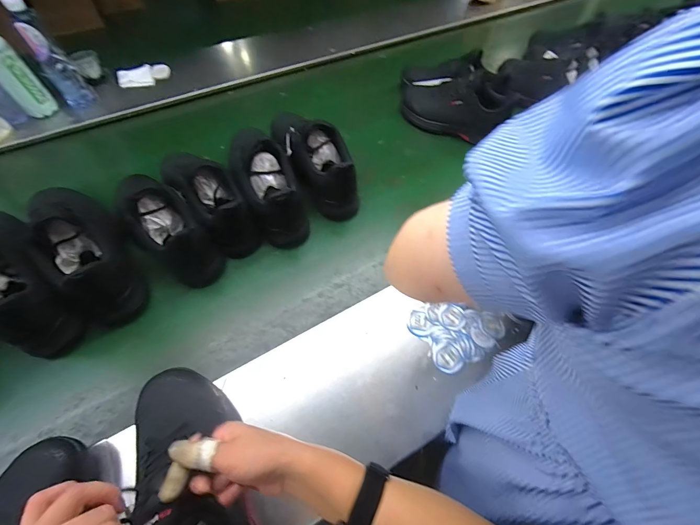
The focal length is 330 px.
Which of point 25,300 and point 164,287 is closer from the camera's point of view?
point 25,300

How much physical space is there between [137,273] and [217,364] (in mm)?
210

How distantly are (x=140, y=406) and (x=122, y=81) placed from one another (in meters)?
0.87

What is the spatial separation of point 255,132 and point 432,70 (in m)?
0.53

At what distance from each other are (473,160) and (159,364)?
0.60 m

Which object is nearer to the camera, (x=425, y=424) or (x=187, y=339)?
(x=425, y=424)

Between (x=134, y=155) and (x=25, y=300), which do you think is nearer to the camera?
(x=25, y=300)

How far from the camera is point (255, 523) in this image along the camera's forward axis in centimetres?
42.9

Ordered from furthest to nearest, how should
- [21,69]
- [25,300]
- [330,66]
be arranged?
[330,66] > [21,69] > [25,300]

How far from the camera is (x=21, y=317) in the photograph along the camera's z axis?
19.17 inches

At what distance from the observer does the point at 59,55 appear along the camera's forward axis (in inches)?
30.46

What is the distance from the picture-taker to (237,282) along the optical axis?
2.065 feet

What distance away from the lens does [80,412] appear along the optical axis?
49.3 centimetres

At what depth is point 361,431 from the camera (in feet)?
1.56

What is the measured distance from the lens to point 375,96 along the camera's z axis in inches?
41.92

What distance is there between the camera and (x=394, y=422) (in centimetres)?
48.1

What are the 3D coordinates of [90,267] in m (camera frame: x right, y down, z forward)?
(-0.402, 0.008, 0.504)

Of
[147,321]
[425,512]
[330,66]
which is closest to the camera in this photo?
[425,512]

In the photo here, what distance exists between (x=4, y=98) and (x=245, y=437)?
102.0cm

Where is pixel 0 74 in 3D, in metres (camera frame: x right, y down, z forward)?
(-0.745, -0.401, 0.693)

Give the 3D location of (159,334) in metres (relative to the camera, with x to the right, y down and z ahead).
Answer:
(-0.340, 0.129, 0.580)

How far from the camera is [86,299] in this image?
0.54m

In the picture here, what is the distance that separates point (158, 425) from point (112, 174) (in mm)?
795
